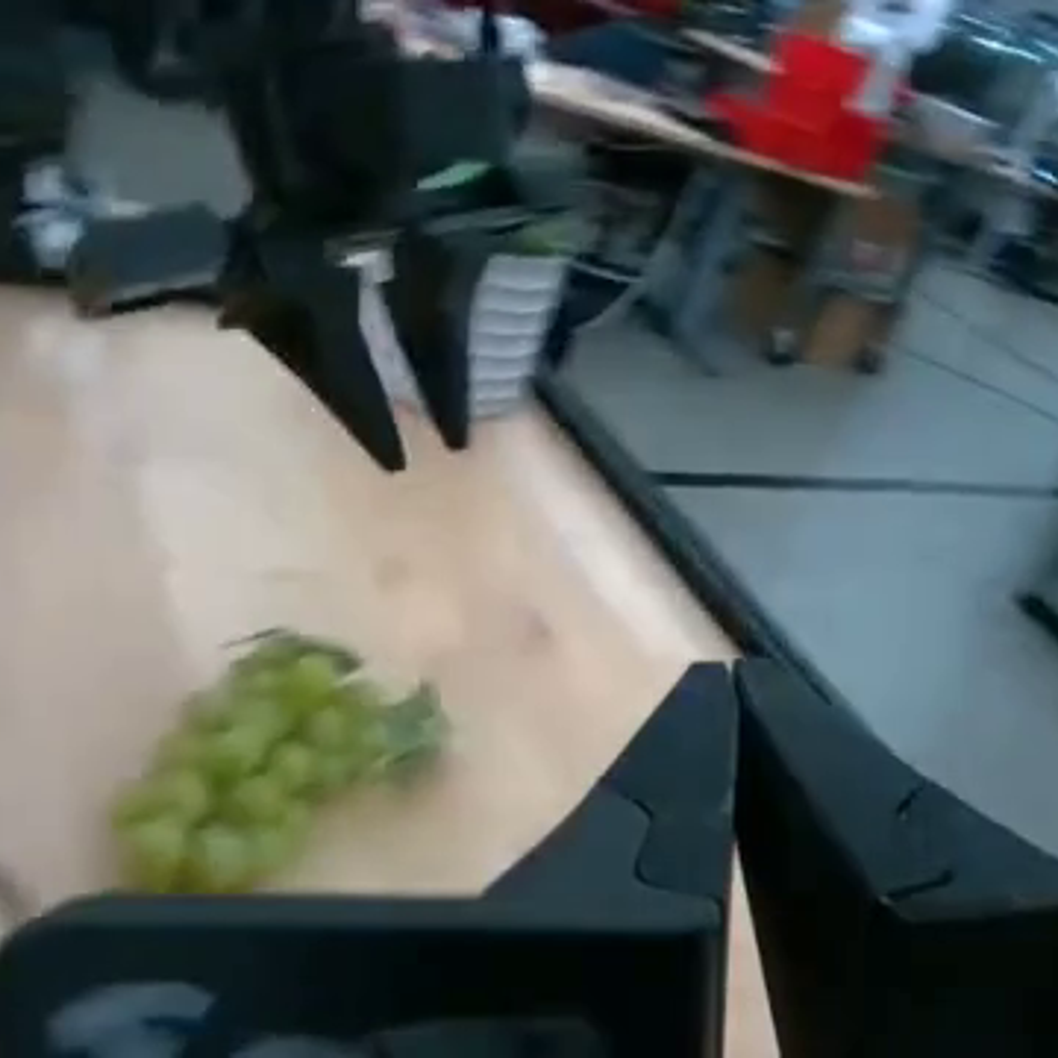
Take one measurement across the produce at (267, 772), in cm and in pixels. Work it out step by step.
Physical span ≈ 6.4 cm
Endpoints: (203, 691), (310, 827)
Span in the image = √((310 - 203)² + (827 - 691)²) = 173 px
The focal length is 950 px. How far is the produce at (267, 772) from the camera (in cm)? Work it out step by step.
Distance = focal length × physical span / span in the image = 950 × 6.4 / 173 = 35.1 cm
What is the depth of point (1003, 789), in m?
2.049
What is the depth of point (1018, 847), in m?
0.063
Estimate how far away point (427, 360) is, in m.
0.347
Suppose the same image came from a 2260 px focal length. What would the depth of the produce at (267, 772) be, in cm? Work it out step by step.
Distance = focal length × physical span / span in the image = 2260 × 6.4 / 173 = 83.6 cm
